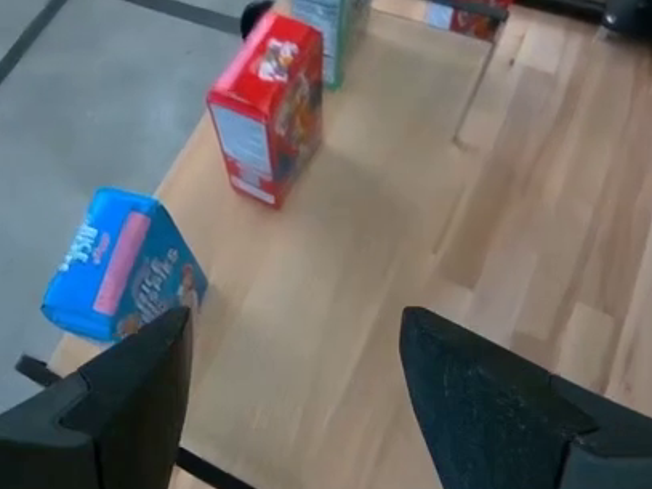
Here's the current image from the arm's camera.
Input: Tell me how far into the scene the blue box seen at (122, 263) sits, measured from the camera. Use inches.
Output: 9.7 inches.
Input: Tell me how far into the scene the spot at (295, 103) sits, measured from the camera. Use inches.
Output: 12.6 inches.
Input: Tell me how far into the scene the spot at (205, 334) sits, measured from the camera. Use inches.
Output: 14.1 inches.
Input: Tell me how far into the scene the spot at (585, 4) sits, measured from the camera. Use inches.
Output: 25.6 inches.
Input: Tell me how far into the scene the spot at (458, 459) sits, measured from the camera. Use inches.
Output: 3.4 inches.
Input: Tell me how far into the scene the spot at (479, 316) sits, measured from the camera. Use inches.
Output: 20.4 inches.
Input: Work out how far the blue box seen at (122, 263) is from the spot at (458, 459). Use inches.
Output: 8.0 inches.
Input: Need depth of the spot at (5, 379) from the camera. Use inches.
Output: 50.4 inches.
